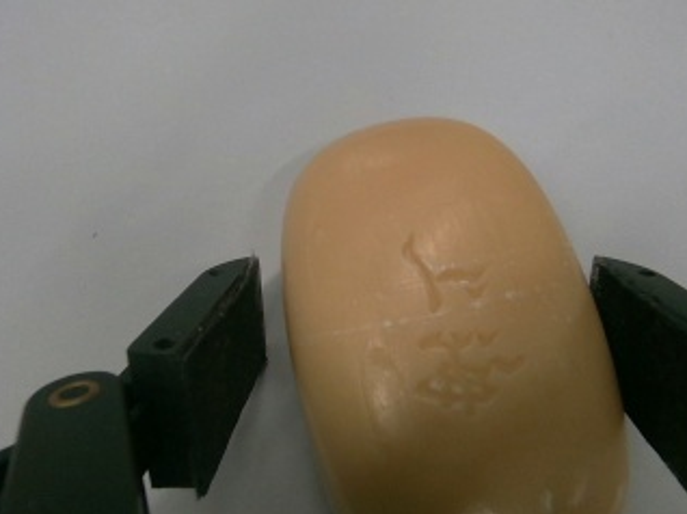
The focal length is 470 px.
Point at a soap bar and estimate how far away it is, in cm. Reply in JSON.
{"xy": [454, 372], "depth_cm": 6.6}
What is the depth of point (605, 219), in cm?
11.1
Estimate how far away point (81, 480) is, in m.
0.048
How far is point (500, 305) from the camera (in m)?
0.069
